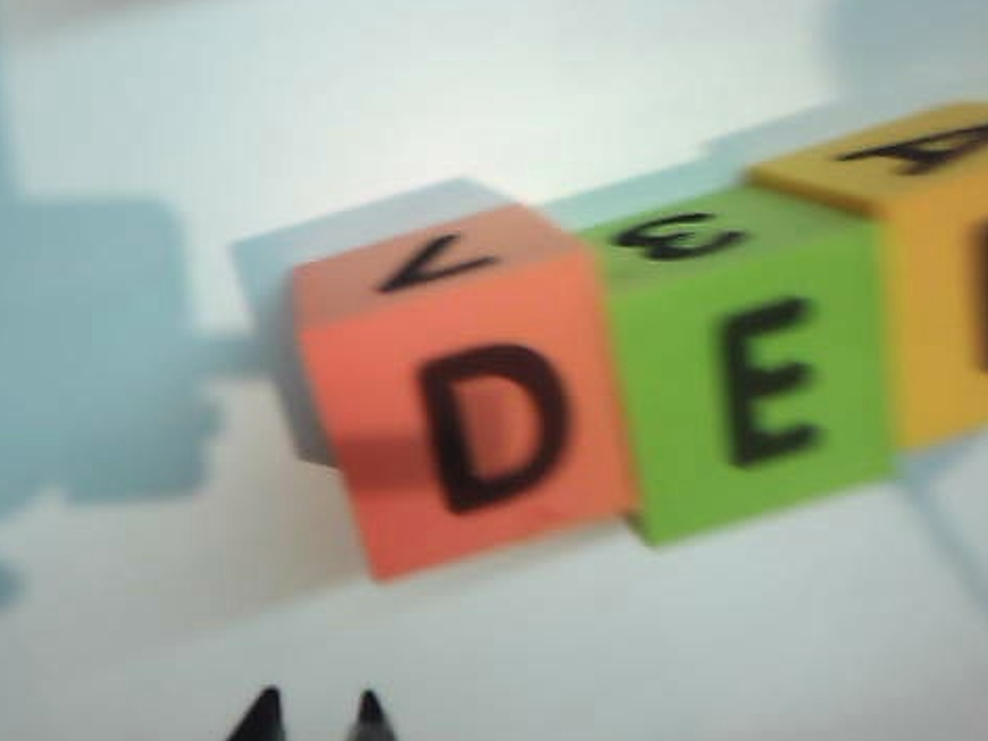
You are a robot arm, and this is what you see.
What's the red-orange block at (451, 335)'s width? Round it.
Around 5 centimetres, I'd say.
Does the green block at (744, 292) stretch wider than 3 centimetres? Reply YES or NO.
YES
Give me the depth of the red-orange block at (451, 335). Round it.
Looks like 16 centimetres.
